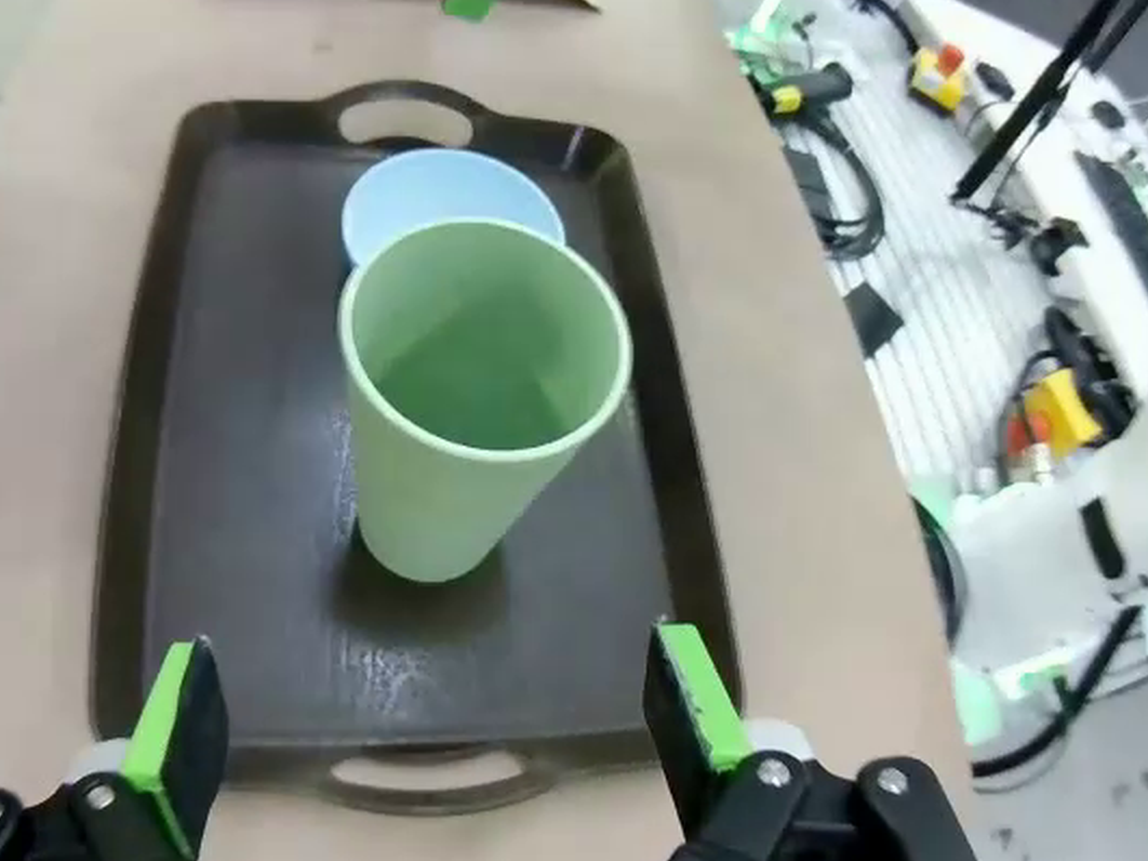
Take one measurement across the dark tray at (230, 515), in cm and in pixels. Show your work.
Physical size ≈ 28.6 cm
Edge pixels: (113, 445), (695, 445)
Size in pixels = 695 − 113 = 582 px
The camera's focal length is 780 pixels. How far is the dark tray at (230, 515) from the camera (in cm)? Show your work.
Depth = focal length × physical size / size in pixels = 780 × 28.6 / 582 = 38.3 cm
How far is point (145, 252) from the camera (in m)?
0.381
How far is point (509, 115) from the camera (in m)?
0.483
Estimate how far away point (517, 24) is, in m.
0.584
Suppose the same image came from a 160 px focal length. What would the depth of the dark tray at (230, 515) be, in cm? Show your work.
Depth = focal length × physical size / size in pixels = 160 × 28.6 / 582 = 7.9 cm
